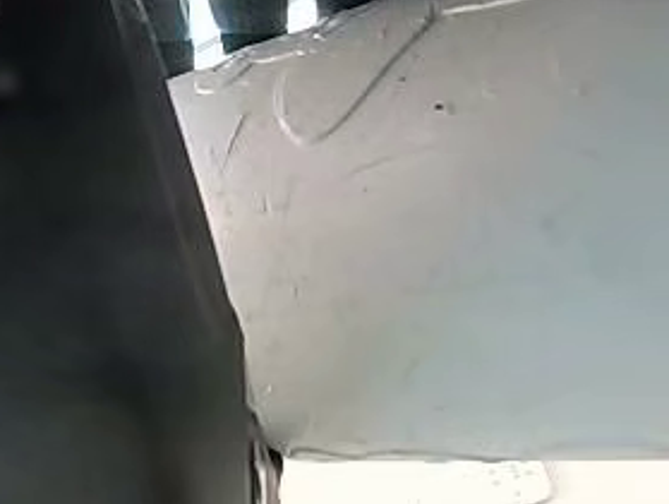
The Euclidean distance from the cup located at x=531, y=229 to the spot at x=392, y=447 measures 1.5 in.
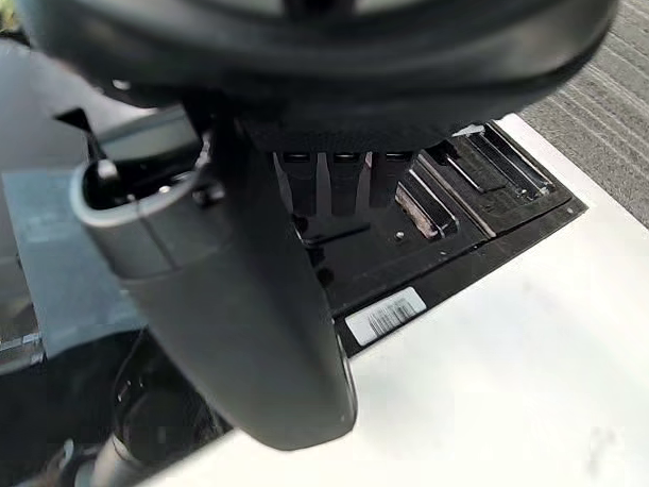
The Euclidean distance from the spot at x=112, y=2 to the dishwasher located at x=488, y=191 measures 12.8 in.
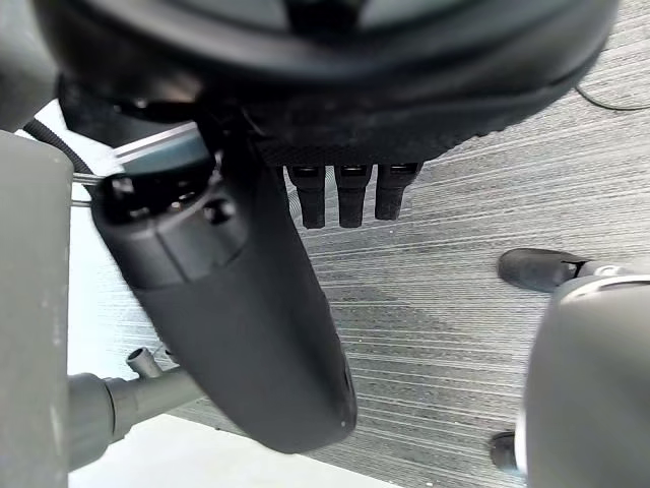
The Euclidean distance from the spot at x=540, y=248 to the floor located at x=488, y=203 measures 4.4 in.
